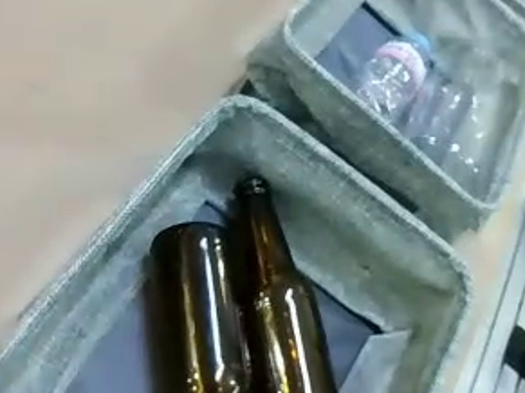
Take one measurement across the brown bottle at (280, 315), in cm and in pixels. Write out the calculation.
Real size ≈ 4.4 cm
Opposite edges: (249, 323), (316, 307)
Size in pixels = √((316 − 249)² + (323 − 307)²) = 69 px
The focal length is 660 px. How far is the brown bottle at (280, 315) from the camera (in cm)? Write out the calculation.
Distance from the camera = focal length × real size / size in pixels = 660 × 4.4 / 69 = 42.1 cm
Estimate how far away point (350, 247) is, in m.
0.468
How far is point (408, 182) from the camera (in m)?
0.479
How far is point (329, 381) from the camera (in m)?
0.396
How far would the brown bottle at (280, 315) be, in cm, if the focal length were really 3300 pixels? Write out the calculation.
Distance from the camera = focal length × real size / size in pixels = 3300 × 4.4 / 69 = 210.4 cm
